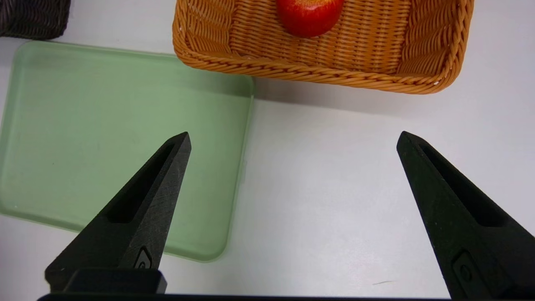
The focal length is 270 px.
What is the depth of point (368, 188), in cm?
34.4
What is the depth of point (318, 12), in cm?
28.5
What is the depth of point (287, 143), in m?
0.360
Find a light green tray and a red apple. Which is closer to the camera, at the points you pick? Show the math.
Light green tray: pixel (104, 126), depth ≈ 39.6 cm
Red apple: pixel (309, 14), depth ≈ 28.6 cm
Comparison: 28.6 < 39.6
Answer: red apple
